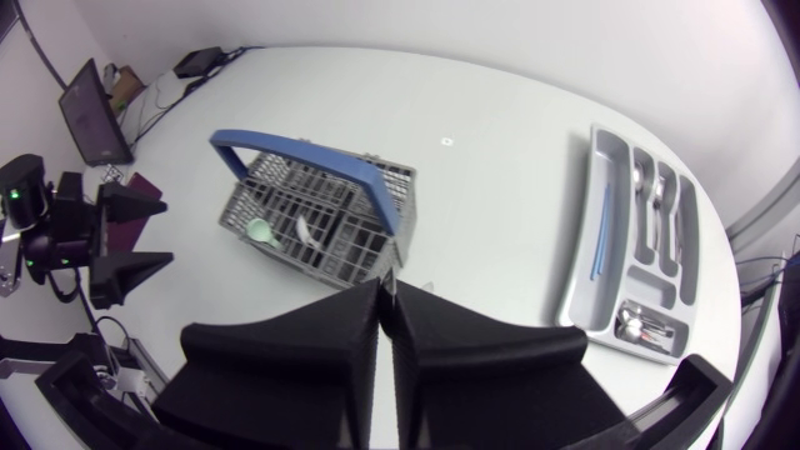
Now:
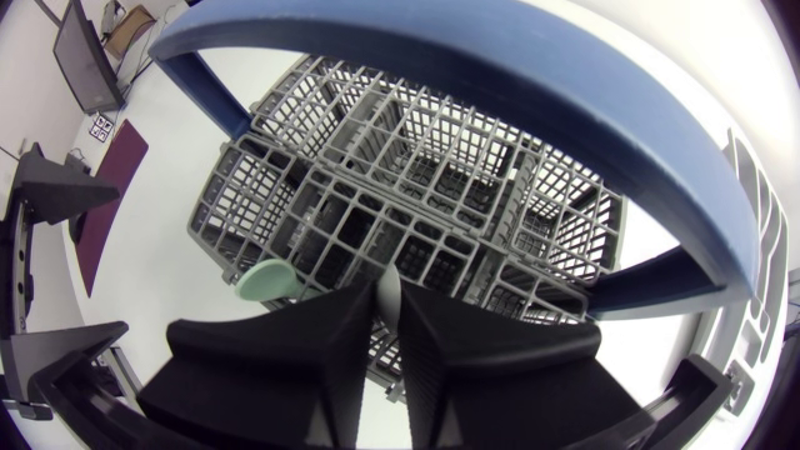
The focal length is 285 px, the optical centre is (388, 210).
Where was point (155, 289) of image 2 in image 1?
[173, 288]
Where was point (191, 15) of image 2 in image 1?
[239, 137]
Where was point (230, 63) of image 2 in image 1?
hidden
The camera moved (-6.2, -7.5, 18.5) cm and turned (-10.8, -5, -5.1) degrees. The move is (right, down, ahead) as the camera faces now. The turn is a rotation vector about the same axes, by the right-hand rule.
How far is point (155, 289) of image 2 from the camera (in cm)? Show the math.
In image 1: (173, 288)
Lens distortion: too large to triangulate
Depth by eye ≈ 27.5 cm
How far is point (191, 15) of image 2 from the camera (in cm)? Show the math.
In image 1: (239, 137)
Lens distortion: too large to triangulate
Depth by eye ≈ 4.7 cm
